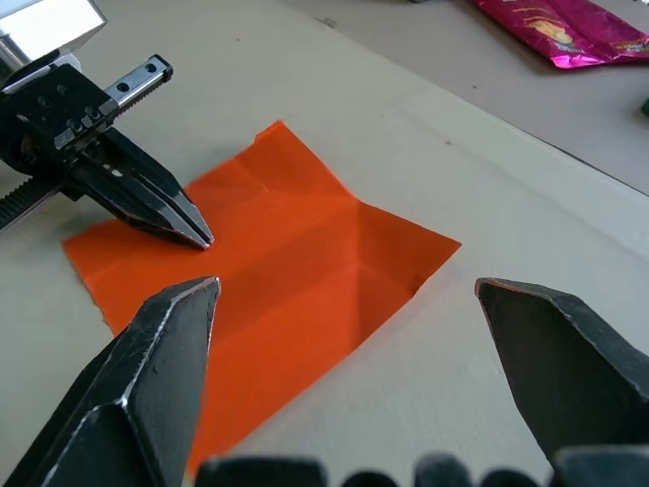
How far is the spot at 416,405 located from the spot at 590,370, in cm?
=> About 10.0 centimetres, straight-line.
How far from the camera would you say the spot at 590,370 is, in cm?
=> Looks like 6.4 centimetres.
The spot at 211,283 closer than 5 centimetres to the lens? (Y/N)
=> N.
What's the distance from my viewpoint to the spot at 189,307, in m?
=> 0.083 metres or so.
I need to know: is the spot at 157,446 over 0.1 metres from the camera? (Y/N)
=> N.
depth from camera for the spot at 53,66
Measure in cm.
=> Roughly 18.3 centimetres.
